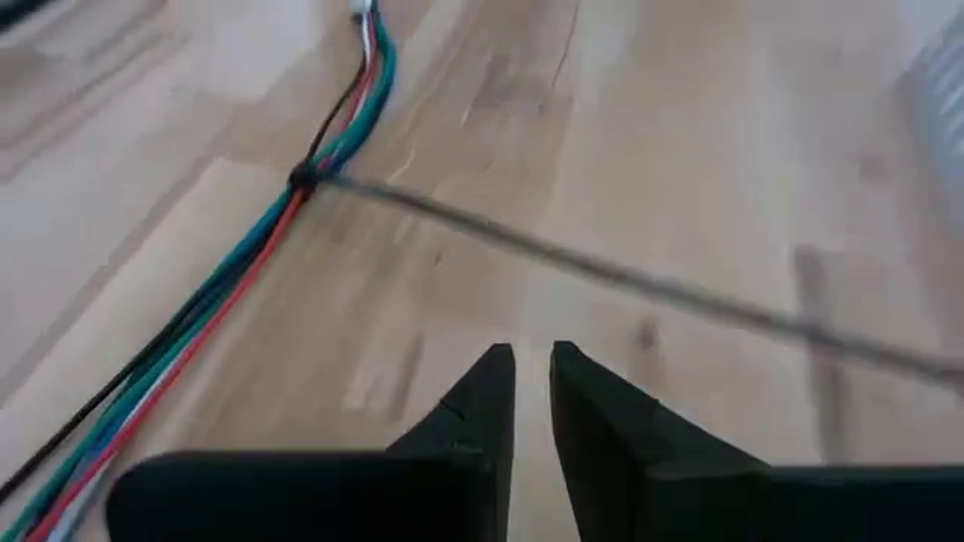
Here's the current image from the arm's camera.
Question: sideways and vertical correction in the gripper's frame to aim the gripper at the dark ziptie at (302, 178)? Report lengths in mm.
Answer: left: 80 mm, up: 24 mm

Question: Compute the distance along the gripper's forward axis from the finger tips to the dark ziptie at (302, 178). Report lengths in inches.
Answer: 3.6 in

